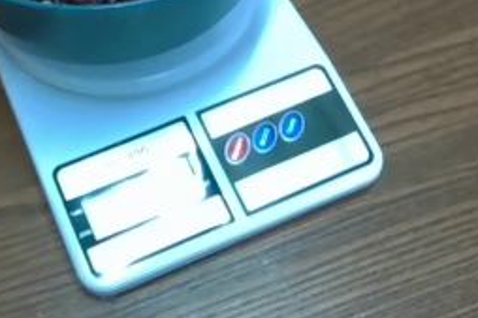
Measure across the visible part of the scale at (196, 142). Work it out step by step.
Actual size ≈ 15.2 cm
Edges: (34, 163), (318, 43)
Size in pixels = √((318 − 34)² + (163 − 43)²) = 308 px
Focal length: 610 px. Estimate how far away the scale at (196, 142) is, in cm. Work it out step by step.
Depth = focal length × actual size ÷ size in pixels = 610 × 15.2 ÷ 308 = 30.1 cm
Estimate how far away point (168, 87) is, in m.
0.29
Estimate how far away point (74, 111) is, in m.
0.29
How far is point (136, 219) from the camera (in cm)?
27.7
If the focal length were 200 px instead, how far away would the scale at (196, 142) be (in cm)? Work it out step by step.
Depth = focal length × actual size ÷ size in pixels = 200 × 15.2 ÷ 308 = 9.9 cm
